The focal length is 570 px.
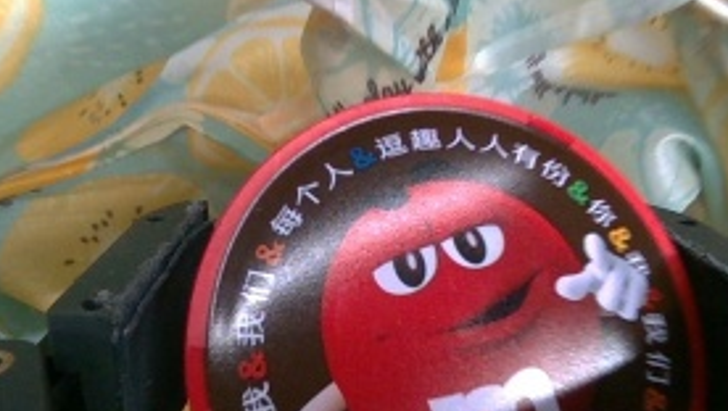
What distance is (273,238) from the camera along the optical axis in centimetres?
5.9

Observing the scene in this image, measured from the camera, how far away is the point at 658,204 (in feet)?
0.38

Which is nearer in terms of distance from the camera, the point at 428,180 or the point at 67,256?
the point at 428,180

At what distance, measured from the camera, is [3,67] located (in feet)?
0.25

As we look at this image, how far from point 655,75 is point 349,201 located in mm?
108

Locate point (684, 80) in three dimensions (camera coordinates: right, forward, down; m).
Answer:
(0.072, 0.129, -0.028)

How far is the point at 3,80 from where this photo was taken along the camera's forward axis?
0.253ft

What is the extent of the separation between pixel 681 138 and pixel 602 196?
0.07 meters

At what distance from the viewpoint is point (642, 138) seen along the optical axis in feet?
0.39

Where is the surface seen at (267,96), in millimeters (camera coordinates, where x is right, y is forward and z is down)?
(-25, 147, -28)

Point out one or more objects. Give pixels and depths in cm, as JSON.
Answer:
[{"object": "round red-rimmed tin", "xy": [449, 320], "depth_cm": 5.8}]

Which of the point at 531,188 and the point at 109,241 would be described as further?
the point at 109,241

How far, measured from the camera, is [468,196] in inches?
2.43

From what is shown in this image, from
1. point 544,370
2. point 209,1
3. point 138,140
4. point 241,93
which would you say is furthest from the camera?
point 241,93

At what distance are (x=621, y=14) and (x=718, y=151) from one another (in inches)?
1.33

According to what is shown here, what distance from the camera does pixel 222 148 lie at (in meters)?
0.13

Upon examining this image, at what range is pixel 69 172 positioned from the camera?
0.11m

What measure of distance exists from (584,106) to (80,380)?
4.74 inches
